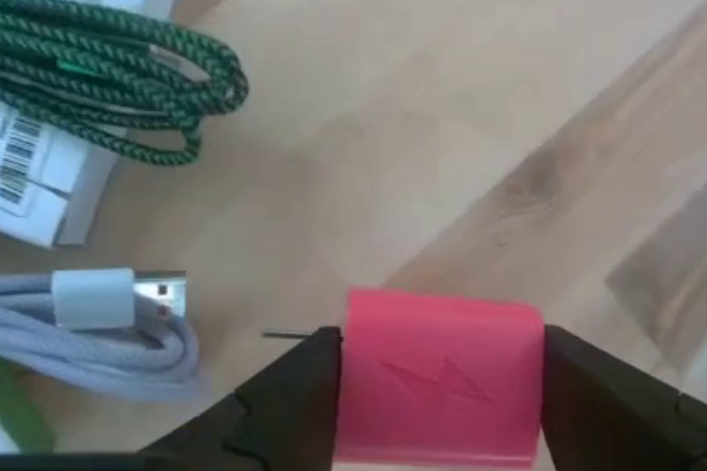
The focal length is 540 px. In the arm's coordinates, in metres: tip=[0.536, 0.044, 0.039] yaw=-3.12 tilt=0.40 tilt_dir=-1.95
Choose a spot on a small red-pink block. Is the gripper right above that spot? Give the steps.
Small red-pink block: at (438, 378)
Where the gripper would land: (439, 345)
Error right in the picture ~ -0.002 m
Error up in the picture ~ -0.005 m
Picture right, in the arm's axes = (cos(yaw), sin(yaw)) = (cos(-3.12), sin(-3.12)) = (-1.000, -0.022)
Picture up, in the arm's axes = (-sin(yaw), cos(yaw)) = (0.022, -1.000)
Move = error right * picture right + error up * picture up = -0.002 * (-1.000, -0.022) + (-0.005) * (0.022, -1.000) = (0.002, 0.005) m
New position = tip + move = (0.536, 0.044) + (0.002, 0.005) = (0.538, 0.049) m
Distance to move = sqrt(0.002**2 + 0.005**2) = 0.005 m
Lined up (within 0.02 m)? 0.005 < 0.02, so yes
